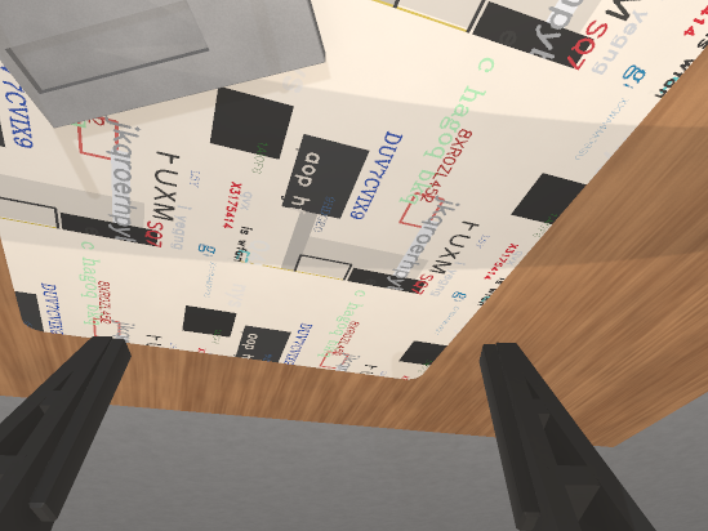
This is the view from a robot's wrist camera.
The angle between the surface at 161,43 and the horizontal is 0 degrees.
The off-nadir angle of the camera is 49 degrees.
